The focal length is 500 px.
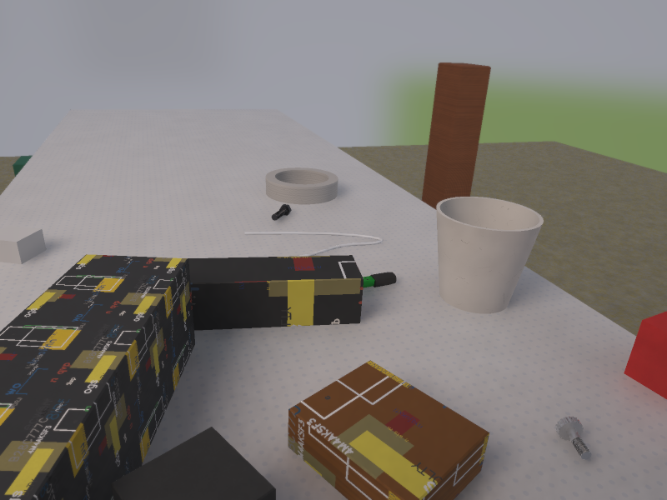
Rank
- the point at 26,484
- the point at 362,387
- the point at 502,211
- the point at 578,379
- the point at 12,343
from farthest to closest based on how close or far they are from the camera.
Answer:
the point at 502,211, the point at 578,379, the point at 362,387, the point at 12,343, the point at 26,484

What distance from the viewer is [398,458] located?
23.5 centimetres

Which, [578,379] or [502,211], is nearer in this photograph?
[578,379]

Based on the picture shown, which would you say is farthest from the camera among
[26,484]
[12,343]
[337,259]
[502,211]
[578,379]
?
[502,211]

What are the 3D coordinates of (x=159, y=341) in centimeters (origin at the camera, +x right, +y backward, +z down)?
(-9.8, -27.9, 5.1)

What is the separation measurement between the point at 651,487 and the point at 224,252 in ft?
1.291

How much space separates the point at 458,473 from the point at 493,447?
0.172ft

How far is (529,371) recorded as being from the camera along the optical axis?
1.144 ft

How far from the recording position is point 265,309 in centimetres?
37.7

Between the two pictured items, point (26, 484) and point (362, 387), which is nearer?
point (26, 484)

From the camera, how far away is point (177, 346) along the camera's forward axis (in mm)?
313

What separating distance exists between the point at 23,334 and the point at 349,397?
168mm

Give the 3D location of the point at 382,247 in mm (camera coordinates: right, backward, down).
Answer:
(53, -539, -2)

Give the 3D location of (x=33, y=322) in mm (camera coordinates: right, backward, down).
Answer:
(-153, -253, 37)

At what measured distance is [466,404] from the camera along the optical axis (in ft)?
1.029

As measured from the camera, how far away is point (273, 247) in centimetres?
52.7

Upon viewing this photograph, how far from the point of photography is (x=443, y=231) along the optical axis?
40.6 cm

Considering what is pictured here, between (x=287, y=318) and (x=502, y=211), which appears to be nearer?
(x=287, y=318)

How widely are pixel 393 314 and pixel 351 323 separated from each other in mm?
39

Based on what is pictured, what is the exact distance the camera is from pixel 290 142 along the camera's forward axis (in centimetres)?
102.9

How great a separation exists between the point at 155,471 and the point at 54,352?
7.7cm

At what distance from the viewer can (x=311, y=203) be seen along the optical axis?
0.663 meters

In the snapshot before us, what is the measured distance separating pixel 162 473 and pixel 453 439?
0.138 metres
